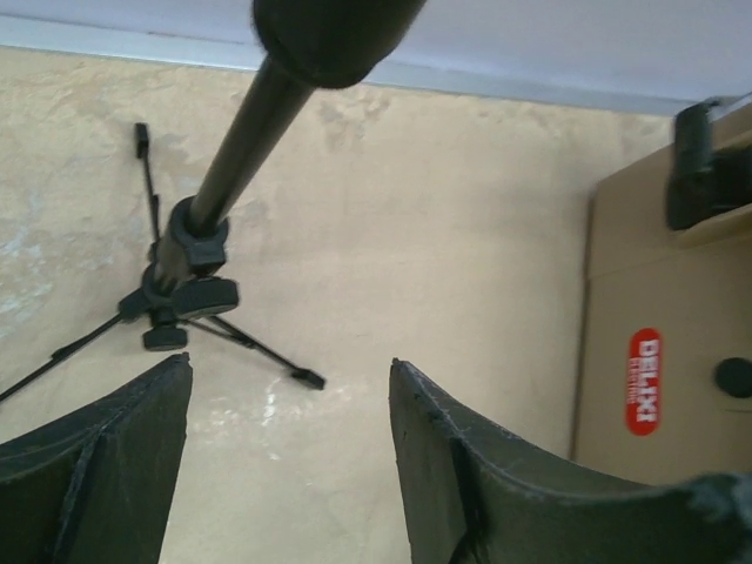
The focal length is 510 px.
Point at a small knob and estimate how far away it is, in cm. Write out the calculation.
Location: (740, 375)
Endpoints: (740, 358), (740, 397)
Span in the image = 397 − 358 = 39 px
Real span ≈ 2.3 cm
Distance from the camera = focal length × real span ÷ span in the image = 510 × 2.3 ÷ 39 = 30.1 cm
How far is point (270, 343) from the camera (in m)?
0.323
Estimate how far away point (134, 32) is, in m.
0.343
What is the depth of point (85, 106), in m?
0.309
